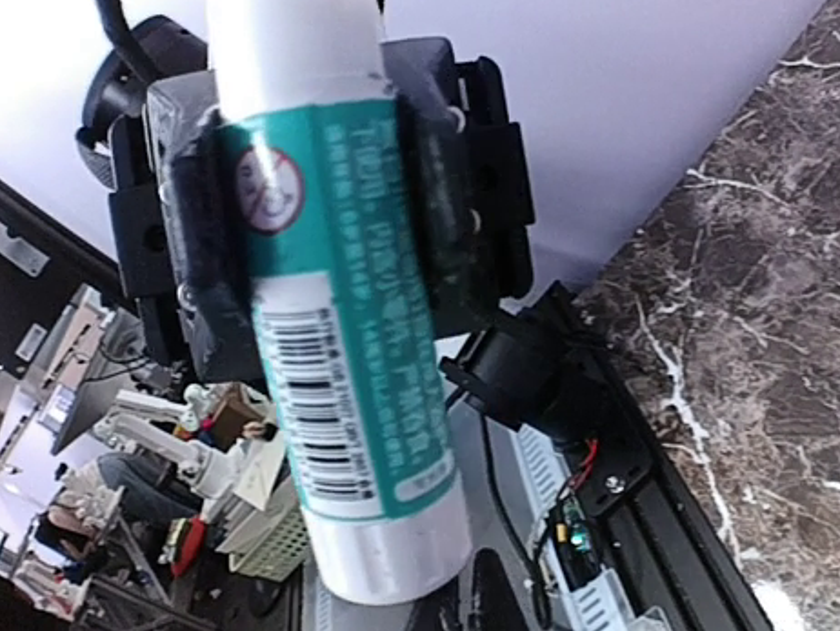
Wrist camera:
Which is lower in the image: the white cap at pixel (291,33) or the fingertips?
The fingertips
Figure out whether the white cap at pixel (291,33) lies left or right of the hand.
Left
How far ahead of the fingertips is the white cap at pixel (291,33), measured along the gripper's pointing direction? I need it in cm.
0.7 cm
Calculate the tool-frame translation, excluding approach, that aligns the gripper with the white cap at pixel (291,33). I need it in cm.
1.9 cm left / 8.2 cm up
